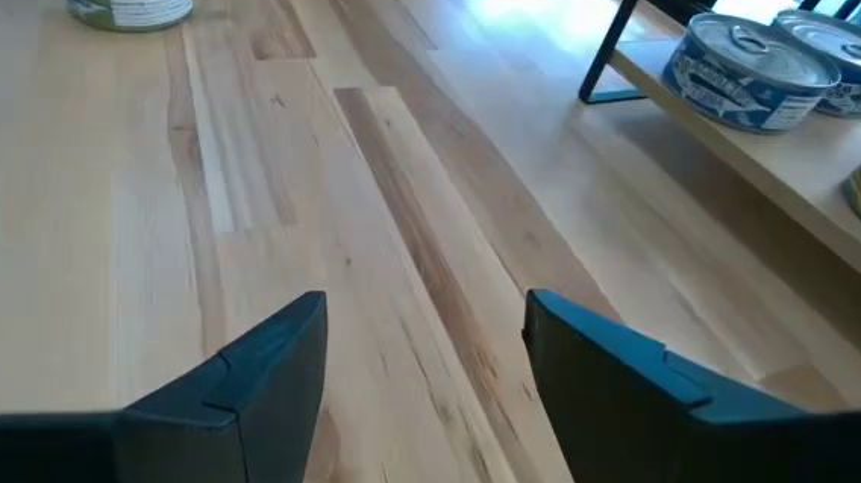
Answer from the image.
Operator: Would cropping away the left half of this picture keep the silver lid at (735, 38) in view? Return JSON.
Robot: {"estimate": "yes"}
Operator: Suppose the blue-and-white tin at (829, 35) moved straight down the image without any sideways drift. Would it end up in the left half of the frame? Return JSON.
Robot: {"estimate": "no"}
